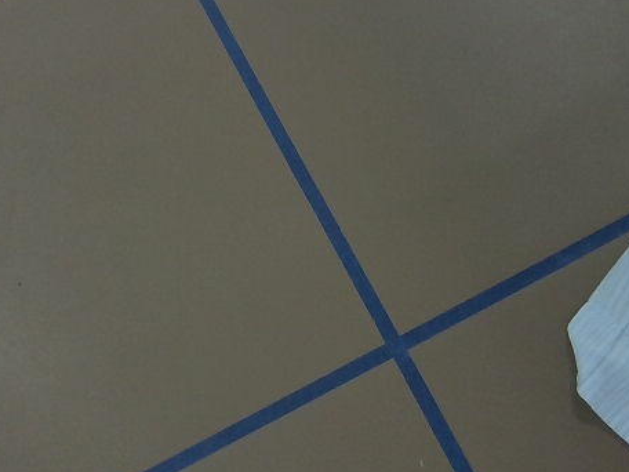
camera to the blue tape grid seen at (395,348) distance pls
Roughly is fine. approximately 41 centimetres
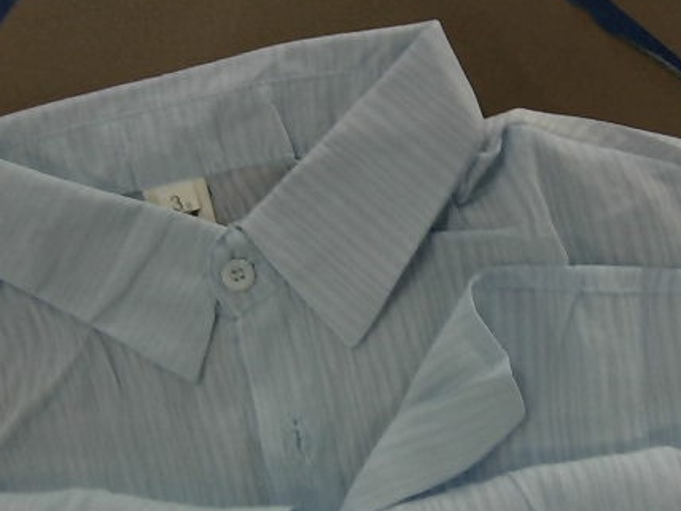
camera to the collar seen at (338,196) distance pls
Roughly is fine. approximately 28 centimetres
